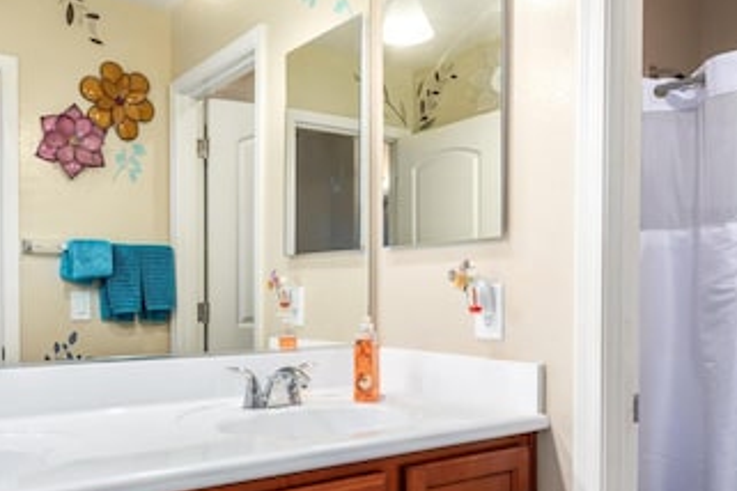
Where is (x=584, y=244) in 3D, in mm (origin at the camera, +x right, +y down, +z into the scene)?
(404, 2, 1373)

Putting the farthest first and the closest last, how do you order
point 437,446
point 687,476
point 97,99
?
point 687,476 → point 97,99 → point 437,446

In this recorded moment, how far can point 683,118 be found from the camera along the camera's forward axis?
2305 millimetres

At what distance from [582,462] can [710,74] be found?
139 centimetres

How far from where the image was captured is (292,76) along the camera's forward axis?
1.85m

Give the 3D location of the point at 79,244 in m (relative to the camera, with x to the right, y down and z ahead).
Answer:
(-0.62, 0.00, 1.45)

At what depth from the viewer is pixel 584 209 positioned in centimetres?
138

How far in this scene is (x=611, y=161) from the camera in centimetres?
136

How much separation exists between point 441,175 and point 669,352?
1.09m

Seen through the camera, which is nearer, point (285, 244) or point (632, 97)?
point (632, 97)

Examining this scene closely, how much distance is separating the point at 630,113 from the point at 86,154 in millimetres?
1098

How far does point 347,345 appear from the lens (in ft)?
5.98

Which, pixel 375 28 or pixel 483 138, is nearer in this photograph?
pixel 483 138

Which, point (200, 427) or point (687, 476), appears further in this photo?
point (687, 476)

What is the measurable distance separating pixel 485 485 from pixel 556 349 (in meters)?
0.31

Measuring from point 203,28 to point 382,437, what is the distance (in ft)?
3.47

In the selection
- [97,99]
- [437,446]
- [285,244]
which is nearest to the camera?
[437,446]

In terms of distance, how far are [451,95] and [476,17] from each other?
6.9 inches

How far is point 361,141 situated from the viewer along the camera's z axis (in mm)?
1903

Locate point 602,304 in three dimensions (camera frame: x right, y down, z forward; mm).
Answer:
(431, 113, 1342)

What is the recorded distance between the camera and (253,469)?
1.00m

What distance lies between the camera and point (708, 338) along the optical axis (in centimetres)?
221

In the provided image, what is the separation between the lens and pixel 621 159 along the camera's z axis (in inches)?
54.3
